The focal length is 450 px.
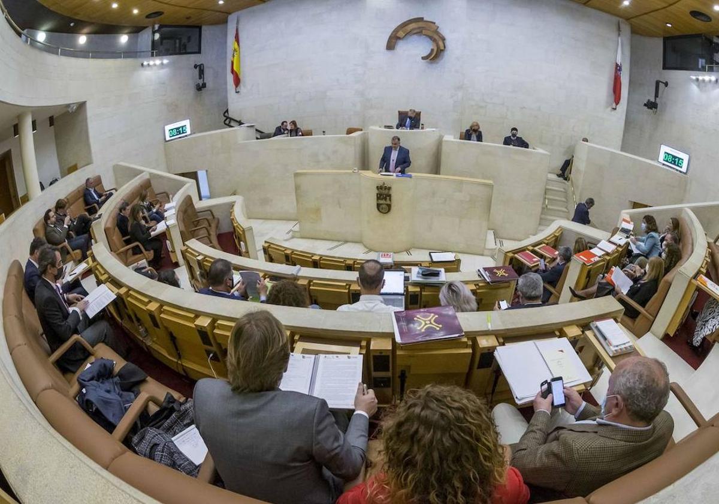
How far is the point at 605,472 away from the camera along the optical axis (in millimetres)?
1820

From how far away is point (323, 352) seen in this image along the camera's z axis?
2578mm

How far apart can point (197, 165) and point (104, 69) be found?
9.36ft

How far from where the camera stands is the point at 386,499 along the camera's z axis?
55.7 inches

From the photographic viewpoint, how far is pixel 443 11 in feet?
39.3

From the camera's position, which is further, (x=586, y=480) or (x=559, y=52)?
(x=559, y=52)

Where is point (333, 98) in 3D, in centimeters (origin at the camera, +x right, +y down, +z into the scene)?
(-76, -448, 1309)

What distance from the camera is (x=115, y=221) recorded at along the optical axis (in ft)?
22.9

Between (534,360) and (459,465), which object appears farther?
(534,360)

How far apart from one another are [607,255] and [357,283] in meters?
3.69

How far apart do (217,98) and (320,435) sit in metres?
14.8

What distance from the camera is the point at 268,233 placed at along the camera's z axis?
1048cm

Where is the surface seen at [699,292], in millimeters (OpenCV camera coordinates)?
(4282, 509, 5629)

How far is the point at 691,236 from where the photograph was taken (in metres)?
6.07

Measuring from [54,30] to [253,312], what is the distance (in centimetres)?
1276

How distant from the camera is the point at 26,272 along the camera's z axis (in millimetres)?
4062

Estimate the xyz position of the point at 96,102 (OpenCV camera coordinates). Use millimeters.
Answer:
(-5506, -3133, 9367)

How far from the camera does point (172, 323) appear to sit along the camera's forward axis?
3.15 meters

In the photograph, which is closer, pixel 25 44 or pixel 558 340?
pixel 558 340

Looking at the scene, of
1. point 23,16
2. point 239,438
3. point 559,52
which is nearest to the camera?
point 239,438

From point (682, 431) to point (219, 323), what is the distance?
3385 millimetres

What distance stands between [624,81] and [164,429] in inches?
528

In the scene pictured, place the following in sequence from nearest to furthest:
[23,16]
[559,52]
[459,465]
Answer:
[459,465] → [23,16] → [559,52]
